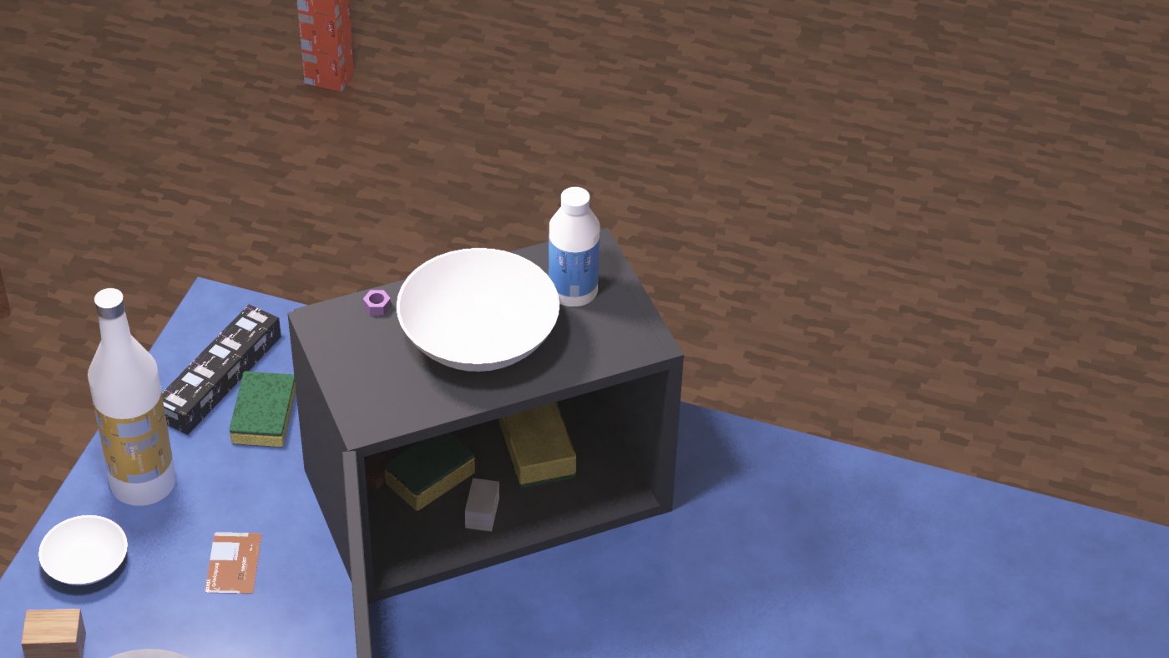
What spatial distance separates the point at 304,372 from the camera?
7.980ft

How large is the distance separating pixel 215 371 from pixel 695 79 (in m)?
2.05

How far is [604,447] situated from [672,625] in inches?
10.12

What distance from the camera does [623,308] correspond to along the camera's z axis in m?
2.45

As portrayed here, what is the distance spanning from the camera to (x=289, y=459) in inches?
103.67

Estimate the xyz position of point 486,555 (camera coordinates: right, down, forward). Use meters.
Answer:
(-0.110, 0.255, 2.518)

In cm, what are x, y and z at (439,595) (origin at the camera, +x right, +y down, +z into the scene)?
(-16.2, 29.8, 249.8)

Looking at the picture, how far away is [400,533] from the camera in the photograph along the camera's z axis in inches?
99.91

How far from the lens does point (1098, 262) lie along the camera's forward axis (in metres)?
4.19

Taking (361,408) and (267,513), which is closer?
(361,408)

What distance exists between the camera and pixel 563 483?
8.514 feet

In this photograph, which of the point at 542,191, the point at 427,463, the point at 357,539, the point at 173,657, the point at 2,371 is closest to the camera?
the point at 357,539

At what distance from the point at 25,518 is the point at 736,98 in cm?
165.8

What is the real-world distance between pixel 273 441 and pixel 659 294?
1.57m

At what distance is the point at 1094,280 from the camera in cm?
415.7

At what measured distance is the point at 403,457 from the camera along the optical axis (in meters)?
2.57

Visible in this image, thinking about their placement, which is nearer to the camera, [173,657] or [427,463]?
[173,657]
